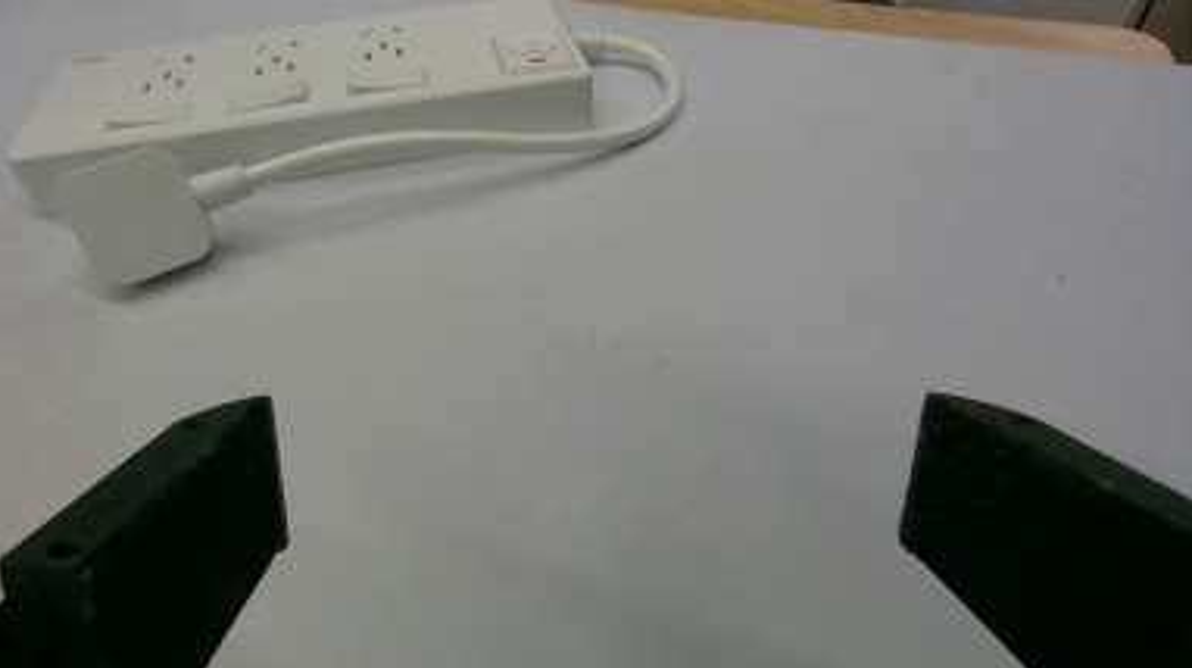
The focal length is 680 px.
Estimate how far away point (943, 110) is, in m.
0.267
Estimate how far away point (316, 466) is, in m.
0.169
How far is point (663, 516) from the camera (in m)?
0.154
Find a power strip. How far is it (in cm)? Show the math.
Position in the image: (238, 101)
Opposite edges: (15, 143), (579, 54)
Apparent span = √((579 - 15)² + (143 - 54)²) = 571 px
Real span ≈ 20.9 cm
Distance = focal length · real span / apparent span = 680 · 20.9 / 571 = 24.9 cm
